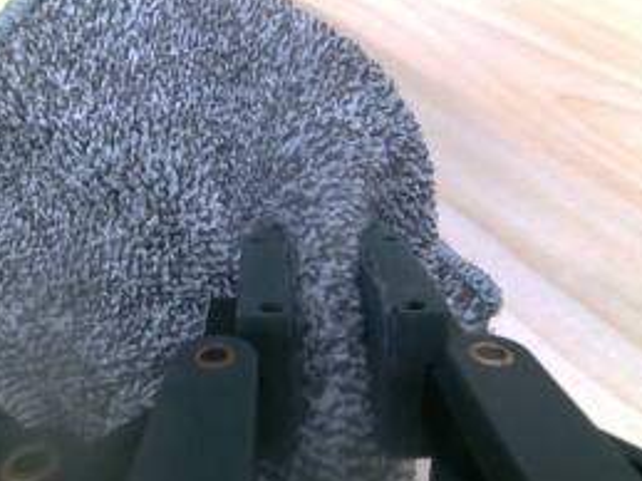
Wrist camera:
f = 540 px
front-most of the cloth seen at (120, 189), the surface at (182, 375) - the surface at (182, 375)
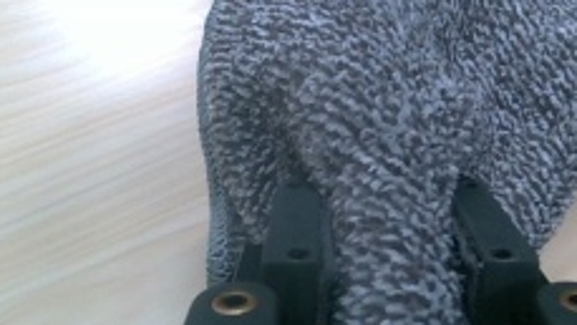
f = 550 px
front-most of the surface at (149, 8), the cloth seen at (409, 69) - the cloth seen at (409, 69)
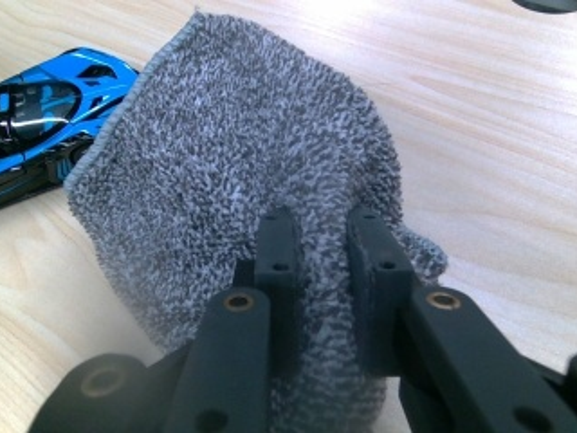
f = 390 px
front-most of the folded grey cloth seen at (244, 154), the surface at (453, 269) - the folded grey cloth seen at (244, 154)
